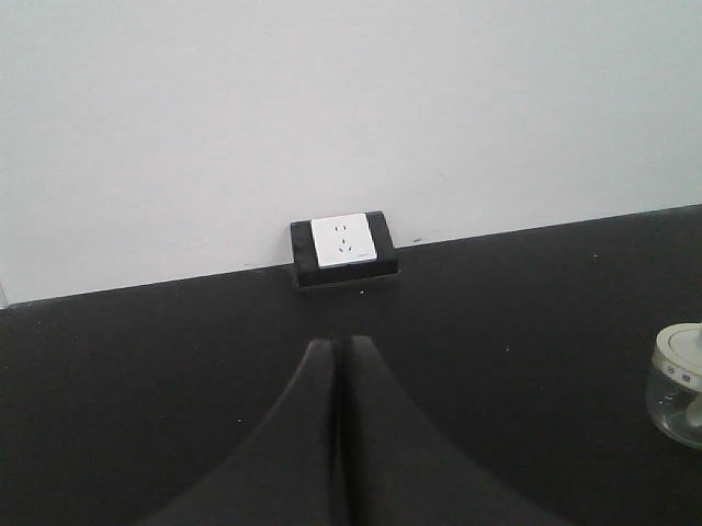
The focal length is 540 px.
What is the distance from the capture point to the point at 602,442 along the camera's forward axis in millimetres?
460

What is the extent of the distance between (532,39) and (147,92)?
1.779ft

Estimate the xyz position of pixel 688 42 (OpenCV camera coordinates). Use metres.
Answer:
(0.532, -0.300, 0.826)

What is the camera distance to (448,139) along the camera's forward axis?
32.23 inches

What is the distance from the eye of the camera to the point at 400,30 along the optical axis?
0.742 m

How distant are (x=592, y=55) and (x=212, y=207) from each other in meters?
0.607

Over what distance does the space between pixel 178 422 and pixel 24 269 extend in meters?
0.411

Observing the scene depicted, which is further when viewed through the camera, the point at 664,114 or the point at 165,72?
the point at 664,114

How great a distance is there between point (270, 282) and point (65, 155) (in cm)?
32.6

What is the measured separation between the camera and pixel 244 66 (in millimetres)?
725

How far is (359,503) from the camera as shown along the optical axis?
0.085m

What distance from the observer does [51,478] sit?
18.59 inches

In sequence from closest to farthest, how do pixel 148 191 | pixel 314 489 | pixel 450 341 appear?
pixel 314 489 → pixel 450 341 → pixel 148 191

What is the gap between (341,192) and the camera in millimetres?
822

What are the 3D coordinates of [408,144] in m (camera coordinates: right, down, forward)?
(0.105, -0.143, 0.810)

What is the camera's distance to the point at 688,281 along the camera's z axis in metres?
0.700

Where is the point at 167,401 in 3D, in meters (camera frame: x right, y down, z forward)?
(-0.176, 0.167, 0.556)

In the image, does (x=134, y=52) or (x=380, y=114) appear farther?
(x=380, y=114)

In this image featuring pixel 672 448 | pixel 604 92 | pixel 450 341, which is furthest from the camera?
pixel 604 92

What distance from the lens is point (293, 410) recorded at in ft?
0.280

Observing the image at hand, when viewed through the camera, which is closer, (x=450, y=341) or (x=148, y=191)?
(x=450, y=341)

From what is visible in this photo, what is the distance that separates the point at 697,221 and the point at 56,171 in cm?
96.7
